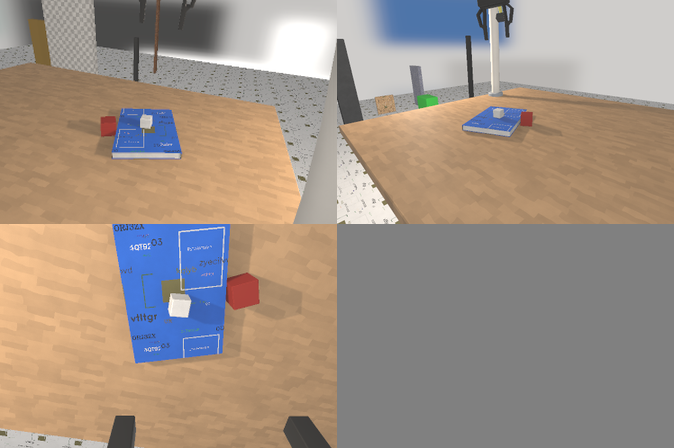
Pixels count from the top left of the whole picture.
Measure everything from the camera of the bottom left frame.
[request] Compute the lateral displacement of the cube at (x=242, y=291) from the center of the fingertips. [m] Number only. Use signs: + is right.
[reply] 0.105
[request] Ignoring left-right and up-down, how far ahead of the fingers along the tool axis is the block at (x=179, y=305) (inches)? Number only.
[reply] 10.0
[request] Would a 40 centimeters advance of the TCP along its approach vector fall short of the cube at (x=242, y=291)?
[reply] no
